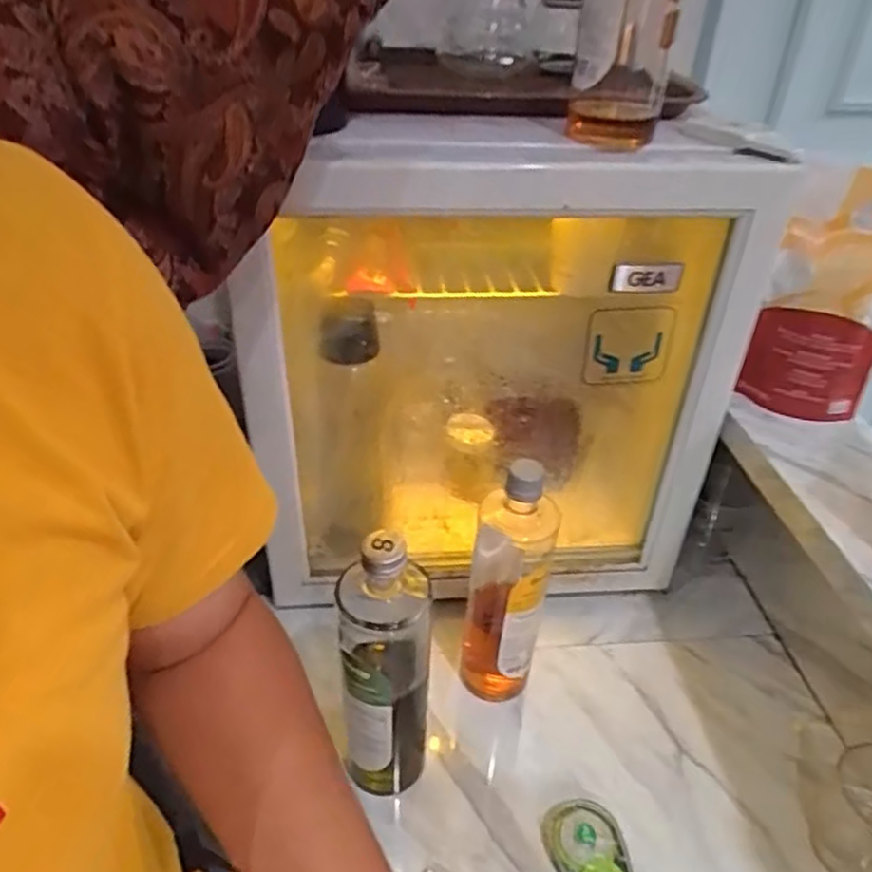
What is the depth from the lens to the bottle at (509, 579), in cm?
63.8
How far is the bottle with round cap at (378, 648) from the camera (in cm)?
54.7
